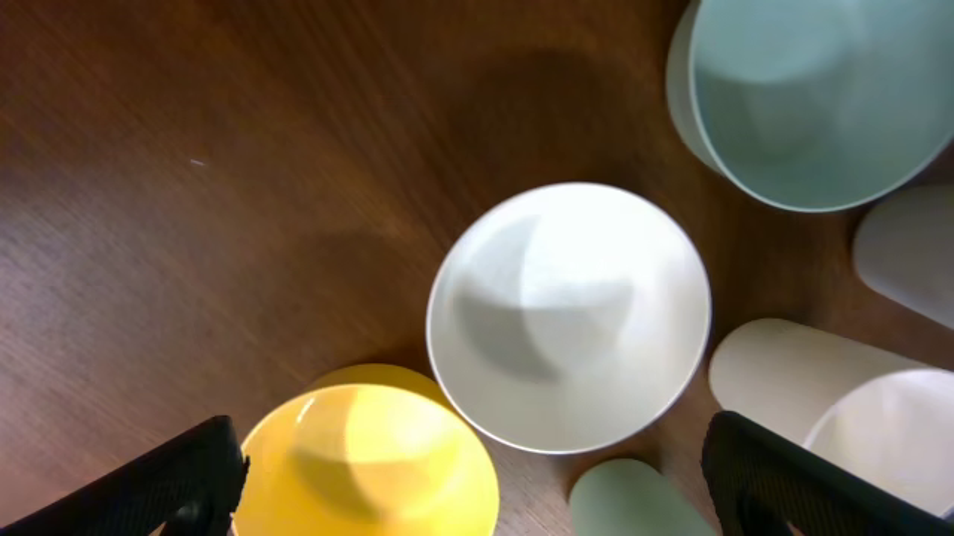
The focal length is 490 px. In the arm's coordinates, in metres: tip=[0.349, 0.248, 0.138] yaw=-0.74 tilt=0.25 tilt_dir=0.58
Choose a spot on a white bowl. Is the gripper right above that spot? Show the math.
White bowl: at (568, 310)
Where the gripper would land: (459, 277)
Gap right in the picture ~ 0.057 m
Gap up in the picture ~ -0.021 m
Picture right, in the arm's axes = (cos(yaw), sin(yaw)) = (cos(-0.74), sin(-0.74)) = (0.738, -0.674)
Picture up, in the arm's axes = (-sin(yaw), cos(yaw)) = (0.674, 0.738)
Move = gap right * picture right + gap up * picture up = 0.057 * (0.738, -0.674) + (-0.021) * (0.674, 0.738) = (0.028, -0.054) m
Target = tip + move = (0.349, 0.248) + (0.028, -0.054) = (0.377, 0.194) m
Length of the move = sqrt(0.028**2 + (-0.054)**2) = 0.061 m
Lined up (within 0.02 m)? 0.061 >= 0.02, so no
